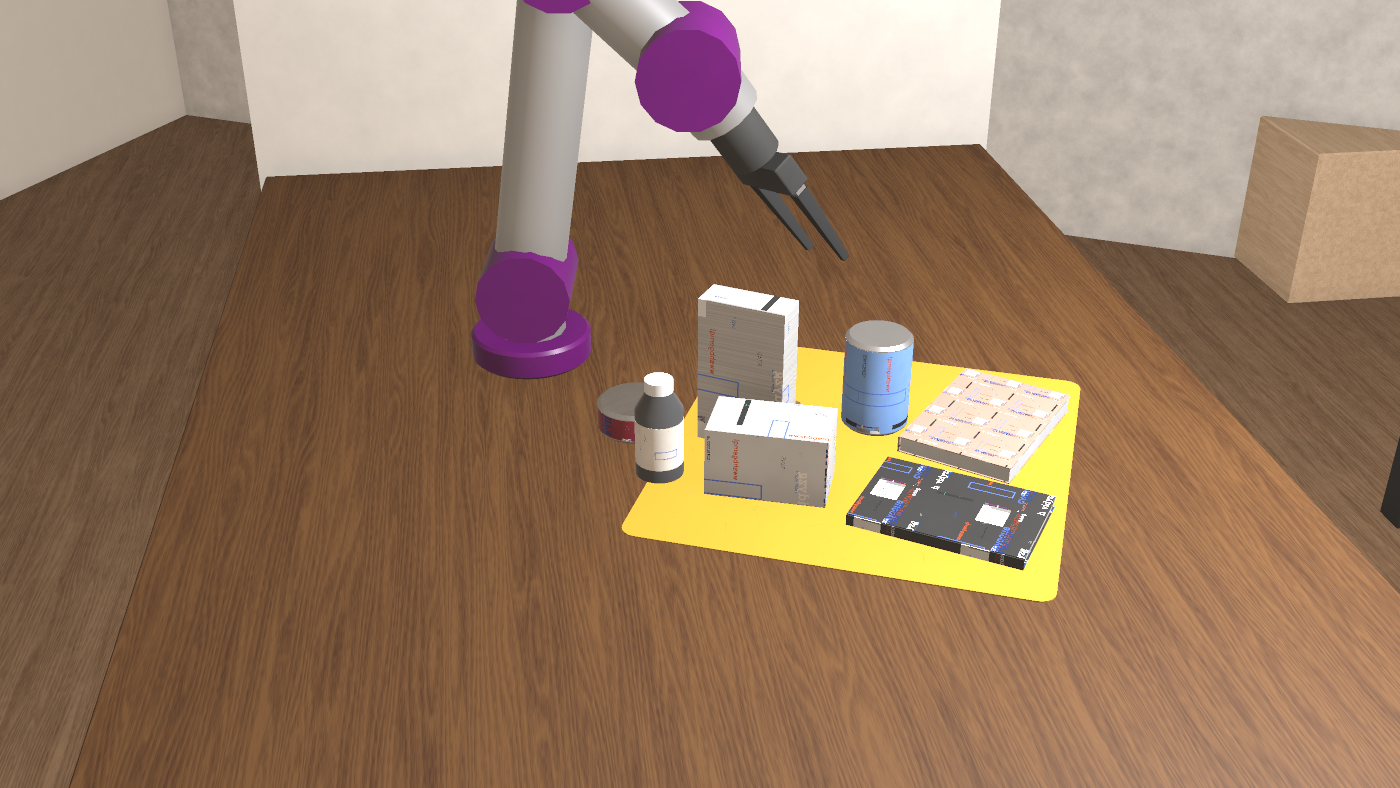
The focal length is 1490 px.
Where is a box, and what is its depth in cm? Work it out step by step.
Pixel: (770, 451)
Edges: (704, 444), (834, 458)
Size in the image = √((834 − 704)² + (458 − 444)²) = 131 px
True size ≈ 13.2 cm
Depth = focal length × true size ÷ size in the image = 1490 × 13.2 ÷ 131 = 150.1 cm
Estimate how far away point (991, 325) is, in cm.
188.9
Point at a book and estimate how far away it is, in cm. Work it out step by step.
Pixel: (953, 512)
Edges: (864, 489), (1040, 533)
Size in the image = √((1040 − 864)² + (533 − 489)²) = 181 px
True size ≈ 18.1 cm
Depth = focal length × true size ÷ size in the image = 1490 × 18.1 ÷ 181 = 149.0 cm
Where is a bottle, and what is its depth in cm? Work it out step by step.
Pixel: (659, 431)
Edges: (659, 372), (659, 483)
Size in the image = 483 − 372 = 111 px
True size ≈ 11.9 cm
Depth = focal length × true size ÷ size in the image = 1490 × 11.9 ÷ 111 = 159.7 cm
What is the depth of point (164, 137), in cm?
472.9
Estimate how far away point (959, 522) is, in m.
1.466
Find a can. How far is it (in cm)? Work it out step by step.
Pixel: (877, 377)
Edges: (874, 435), (880, 320)
Size in the image = √((880 − 874)² + (435 − 320)²) = 115 px
True size ≈ 12.6 cm
Depth = focal length × true size ÷ size in the image = 1490 × 12.6 ÷ 115 = 163.3 cm
